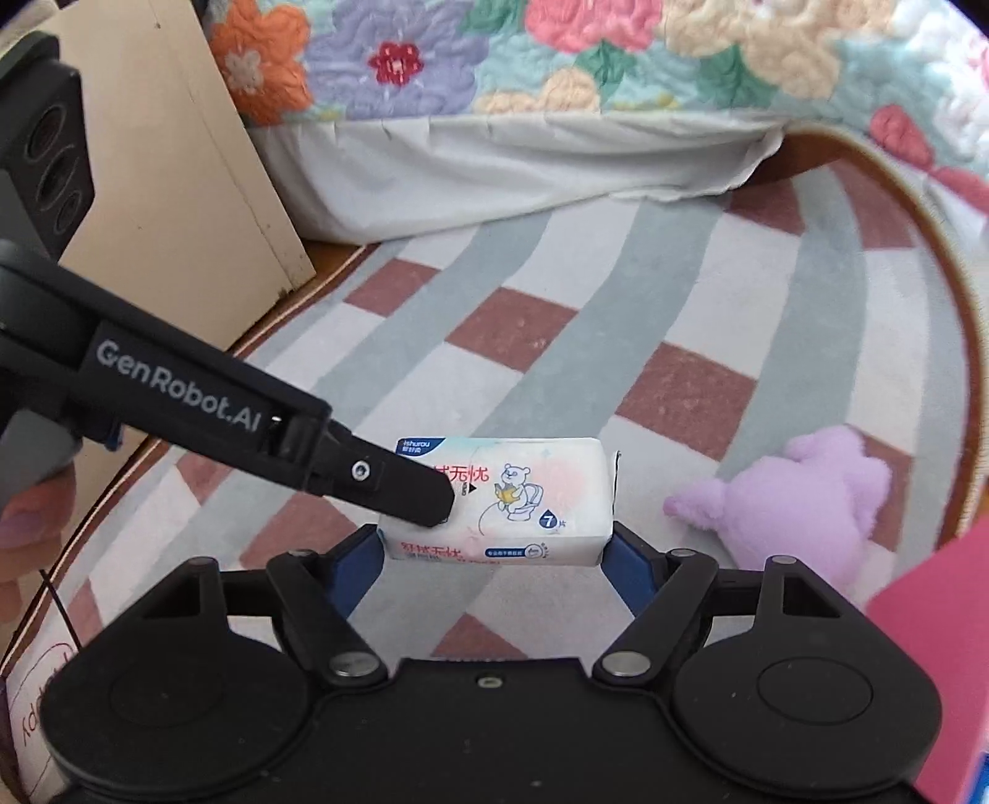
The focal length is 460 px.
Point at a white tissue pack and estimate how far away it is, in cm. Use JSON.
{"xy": [533, 501], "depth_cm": 13.5}
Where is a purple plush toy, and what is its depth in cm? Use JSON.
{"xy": [811, 503], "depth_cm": 16.3}
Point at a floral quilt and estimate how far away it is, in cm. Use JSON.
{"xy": [348, 54], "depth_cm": 29.0}
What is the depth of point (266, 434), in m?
0.079
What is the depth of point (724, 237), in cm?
29.2
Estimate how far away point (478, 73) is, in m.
0.300
